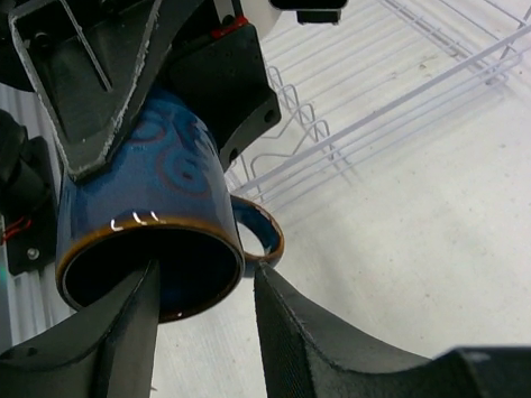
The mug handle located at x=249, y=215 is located 3.6 centimeters from the end effector's fingertips.
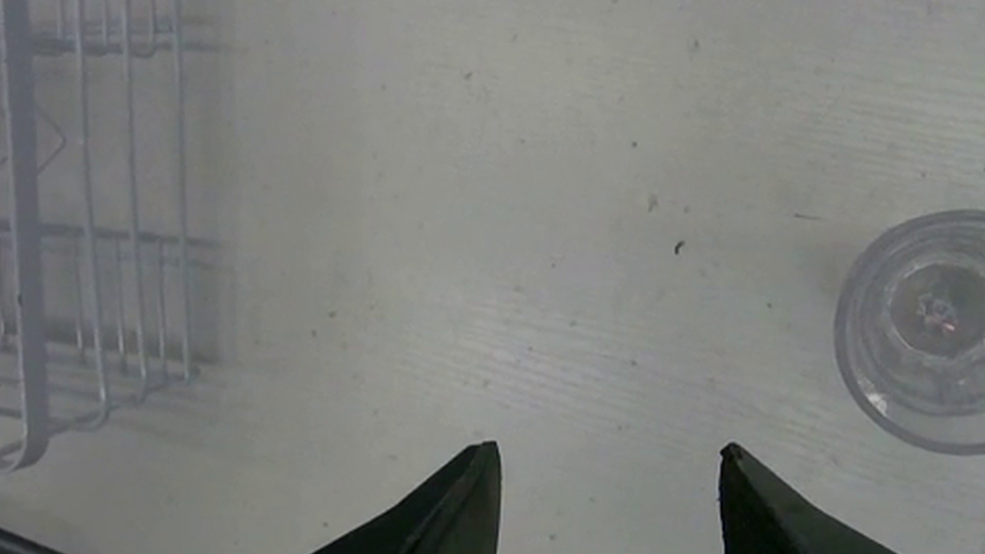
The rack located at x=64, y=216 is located 43.6 centimeters from the end effector's fingertips.
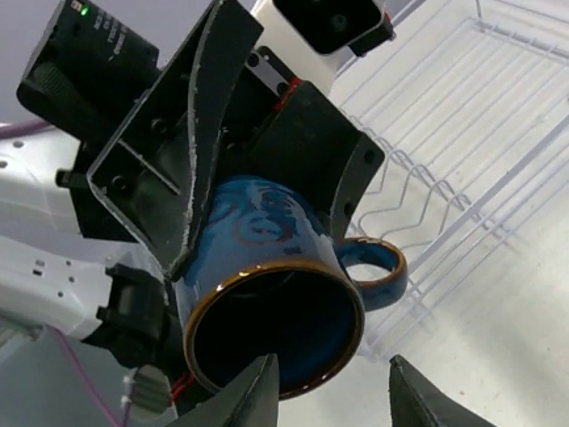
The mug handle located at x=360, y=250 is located 6.7 centimeters from the end effector's fingertips.
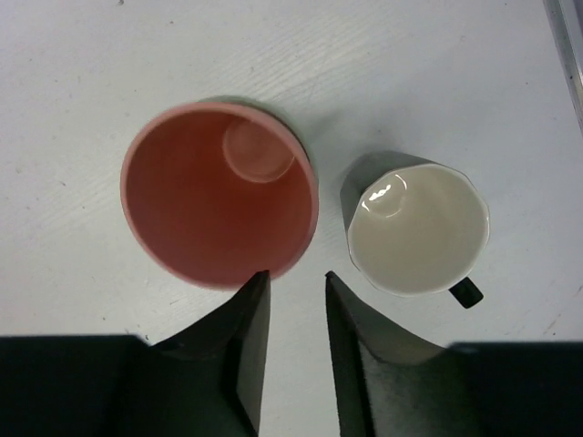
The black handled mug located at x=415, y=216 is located 17.9 centimeters from the end effector's fingertips.
